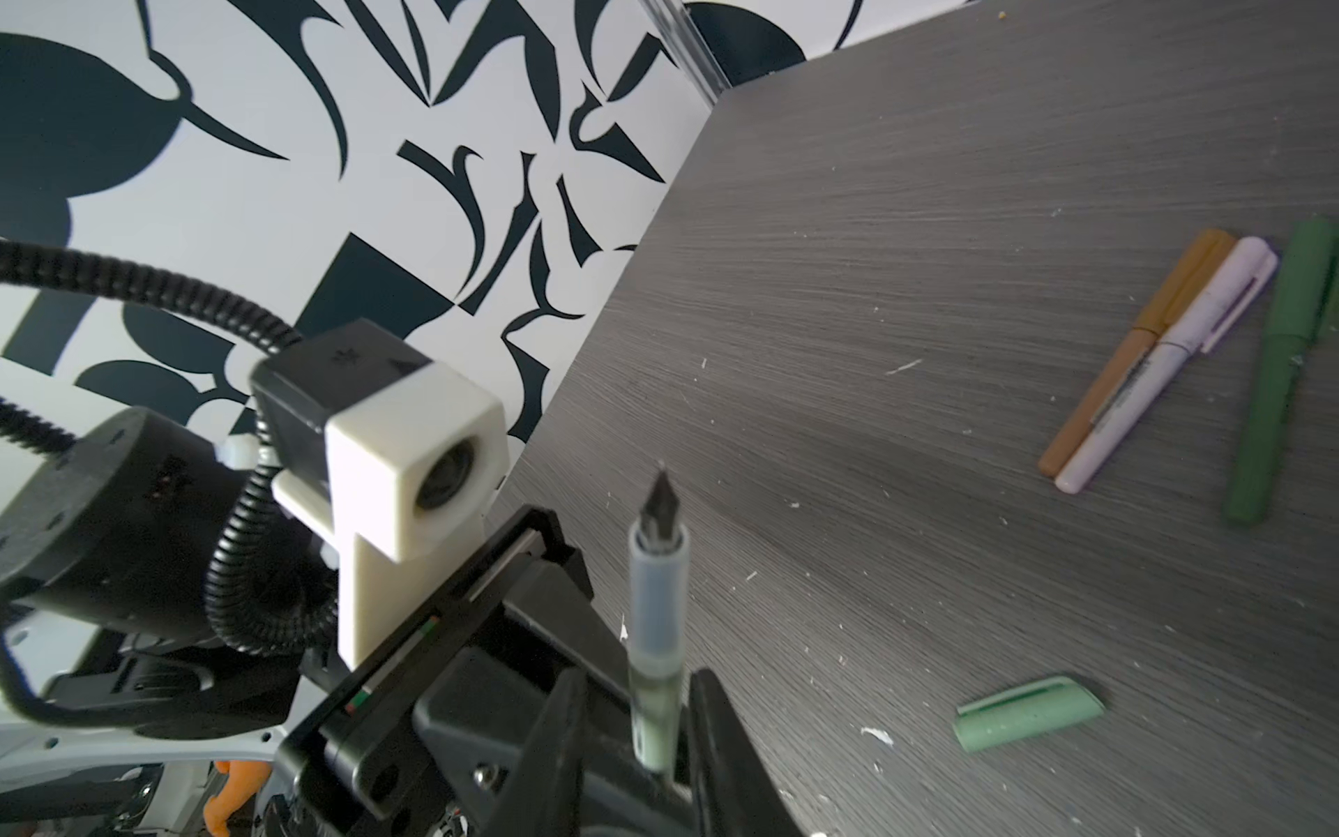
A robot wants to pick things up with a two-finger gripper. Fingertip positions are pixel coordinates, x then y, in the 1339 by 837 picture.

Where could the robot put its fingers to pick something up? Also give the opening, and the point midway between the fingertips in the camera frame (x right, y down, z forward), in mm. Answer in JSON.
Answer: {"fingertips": [[935, 745], [1120, 677]], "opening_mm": 82, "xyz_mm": [177, 126, 217]}

